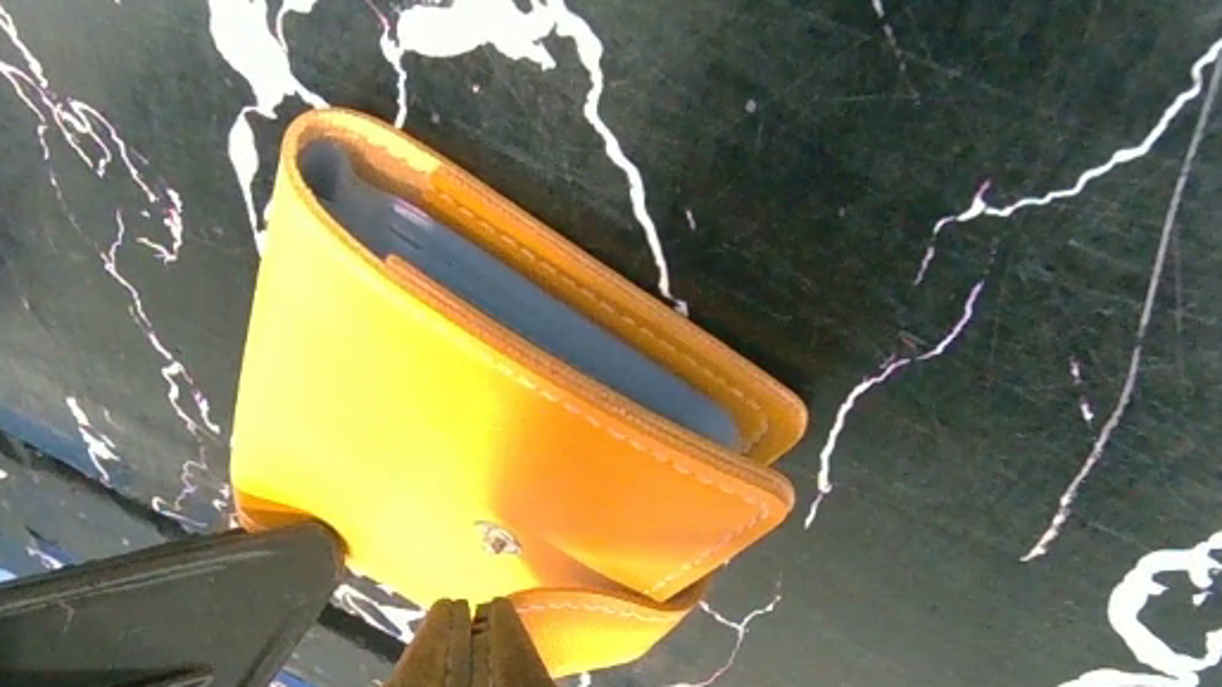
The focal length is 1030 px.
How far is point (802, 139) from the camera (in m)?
0.104
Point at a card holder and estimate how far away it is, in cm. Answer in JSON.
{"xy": [528, 440], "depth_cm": 13.5}
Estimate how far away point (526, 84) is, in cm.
11.5
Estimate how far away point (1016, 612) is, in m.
0.148
